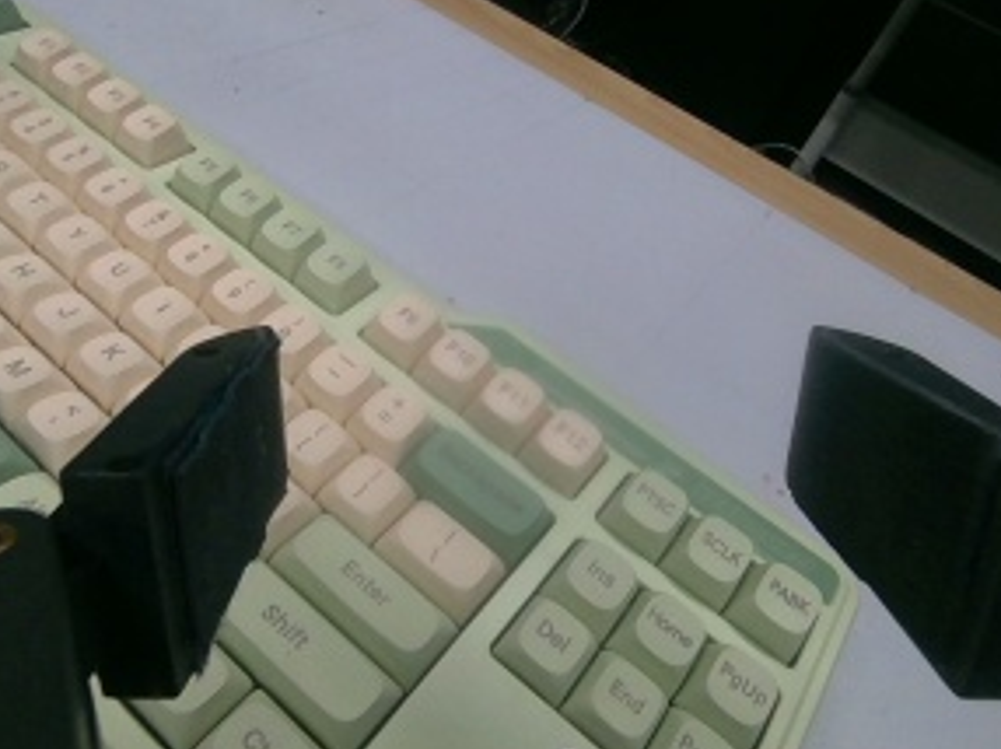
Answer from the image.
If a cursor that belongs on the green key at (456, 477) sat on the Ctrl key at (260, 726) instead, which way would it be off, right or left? left
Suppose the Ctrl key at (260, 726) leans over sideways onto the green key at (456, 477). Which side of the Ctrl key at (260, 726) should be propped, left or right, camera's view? right
